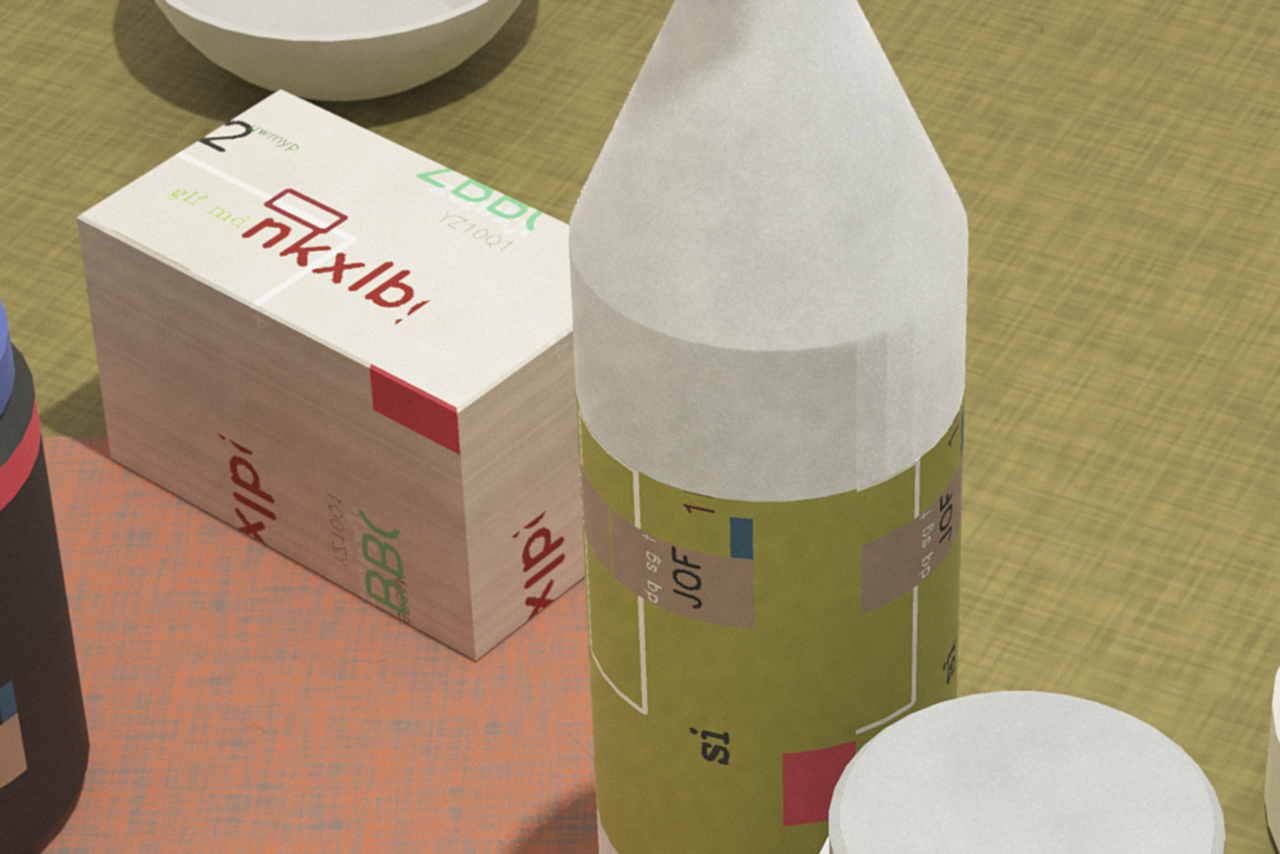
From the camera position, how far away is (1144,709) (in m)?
0.925

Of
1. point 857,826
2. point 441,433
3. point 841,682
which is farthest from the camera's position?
point 441,433

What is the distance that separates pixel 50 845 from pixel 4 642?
6.5cm

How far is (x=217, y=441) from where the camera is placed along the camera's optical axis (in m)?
0.970

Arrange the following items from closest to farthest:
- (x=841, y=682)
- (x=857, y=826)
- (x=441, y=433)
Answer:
1. (x=857, y=826)
2. (x=841, y=682)
3. (x=441, y=433)

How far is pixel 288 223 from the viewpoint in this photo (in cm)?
95.6

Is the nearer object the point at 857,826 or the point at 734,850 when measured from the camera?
the point at 857,826

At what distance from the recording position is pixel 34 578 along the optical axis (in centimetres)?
86.0

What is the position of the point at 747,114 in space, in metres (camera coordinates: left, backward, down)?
(-0.019, -0.718, -0.056)

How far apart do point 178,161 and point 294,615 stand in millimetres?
116

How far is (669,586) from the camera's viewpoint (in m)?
0.771

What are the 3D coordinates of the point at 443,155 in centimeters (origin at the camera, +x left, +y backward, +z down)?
(5.5, -111.3, -7.6)

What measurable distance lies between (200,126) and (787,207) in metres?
0.436

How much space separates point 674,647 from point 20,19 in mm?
468

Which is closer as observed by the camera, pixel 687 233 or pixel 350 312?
pixel 687 233

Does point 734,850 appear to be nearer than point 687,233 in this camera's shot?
No

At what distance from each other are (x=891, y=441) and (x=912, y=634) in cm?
5.2

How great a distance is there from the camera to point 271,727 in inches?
36.53

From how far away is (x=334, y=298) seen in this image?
0.932 metres

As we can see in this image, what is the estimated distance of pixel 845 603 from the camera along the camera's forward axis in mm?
769

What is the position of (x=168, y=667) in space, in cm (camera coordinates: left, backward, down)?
(11.2, -94.6, 5.7)

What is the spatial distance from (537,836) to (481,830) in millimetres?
13

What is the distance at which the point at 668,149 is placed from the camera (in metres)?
0.726
